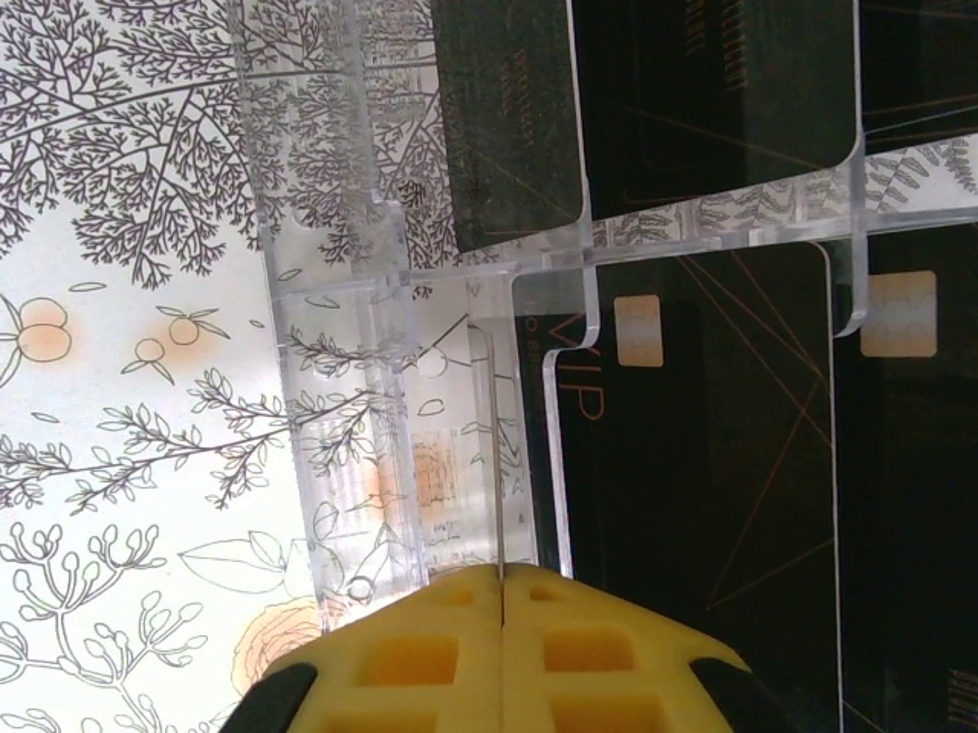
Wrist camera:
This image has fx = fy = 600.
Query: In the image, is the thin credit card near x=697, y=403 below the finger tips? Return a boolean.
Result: false
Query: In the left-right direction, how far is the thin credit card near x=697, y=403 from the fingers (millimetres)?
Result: right 28mm
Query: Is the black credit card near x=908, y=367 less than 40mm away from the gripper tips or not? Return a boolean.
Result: false
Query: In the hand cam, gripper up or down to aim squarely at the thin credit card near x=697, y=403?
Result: up
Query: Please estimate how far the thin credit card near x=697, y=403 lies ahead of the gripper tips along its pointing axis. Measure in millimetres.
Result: 6mm
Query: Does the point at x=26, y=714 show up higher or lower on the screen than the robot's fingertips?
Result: lower
